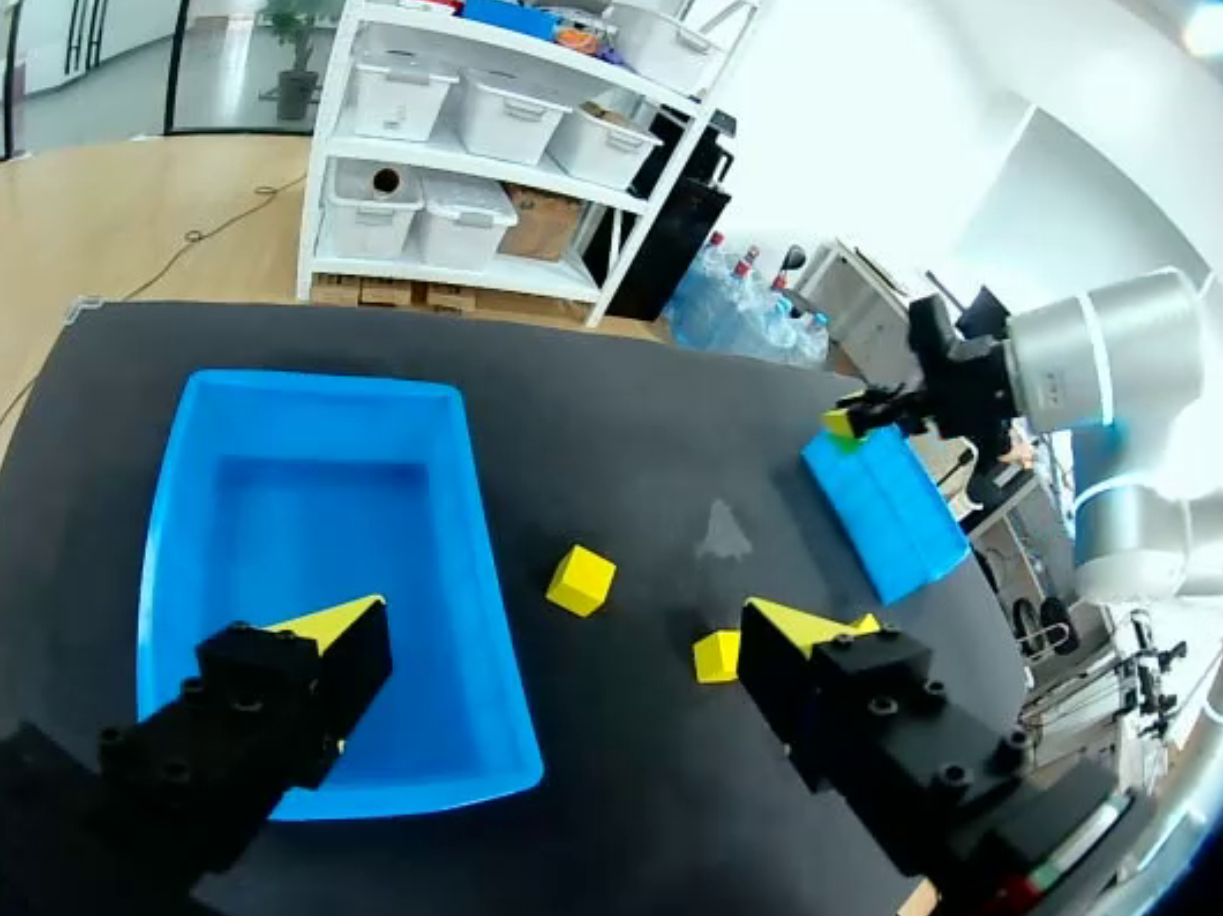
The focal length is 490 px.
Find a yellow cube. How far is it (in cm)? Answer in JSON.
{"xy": [582, 577], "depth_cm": 29.0}
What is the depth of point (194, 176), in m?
1.58
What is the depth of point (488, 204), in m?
1.43
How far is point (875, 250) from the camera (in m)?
2.67
